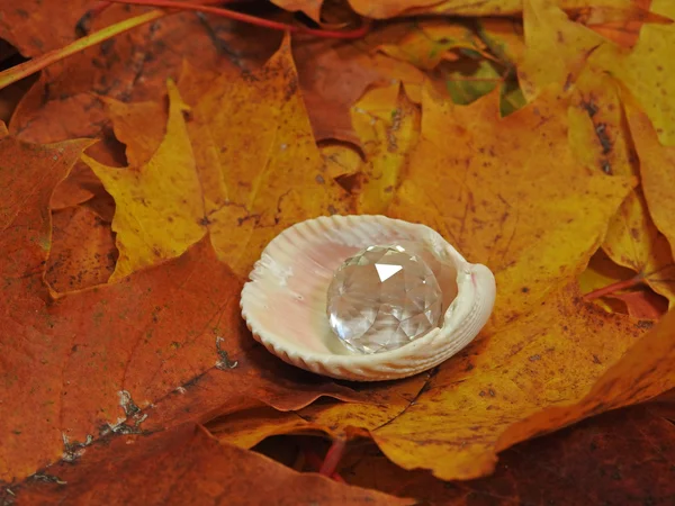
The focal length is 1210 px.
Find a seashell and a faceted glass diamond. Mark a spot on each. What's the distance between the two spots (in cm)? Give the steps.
Seashell: pixel (311, 277), depth ≈ 27.6 cm
Faceted glass diamond: pixel (384, 299), depth ≈ 26.2 cm
Offset across the image ≈ 1.7 cm
Depth offset = 27.6 - 26.2 = 1.4 cm
Straight-line distance = sqrt(offset across the image^2 + depth offset^2) = sqrt(1.7^2 + 1.4^2) = 2.2 cm
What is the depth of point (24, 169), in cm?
26.2
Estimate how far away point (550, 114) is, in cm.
28.3
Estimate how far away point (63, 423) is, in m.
0.24
